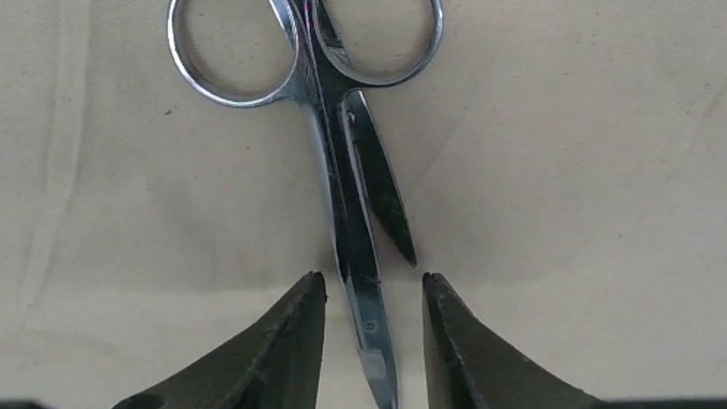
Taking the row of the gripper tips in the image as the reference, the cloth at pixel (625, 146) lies above it.
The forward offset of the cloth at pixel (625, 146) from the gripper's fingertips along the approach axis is 2 cm.
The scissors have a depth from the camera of 12 cm.
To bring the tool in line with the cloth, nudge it right.
